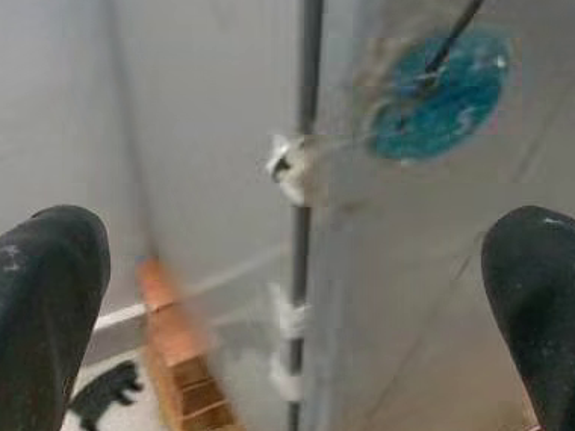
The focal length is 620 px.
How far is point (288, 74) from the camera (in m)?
0.285
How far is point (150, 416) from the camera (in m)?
0.883
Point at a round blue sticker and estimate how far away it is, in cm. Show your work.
Location: (428, 112)
Edges: (408, 159), (472, 31)
Size in pixels = sqrt((472 - 408)**2 + (159 - 31)**2) = 143 px
True size ~ 6.1 cm
Depth = focal length * true size / size in pixels = 620 * 6.1 / 143 = 26.4 cm
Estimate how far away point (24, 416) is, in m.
0.069
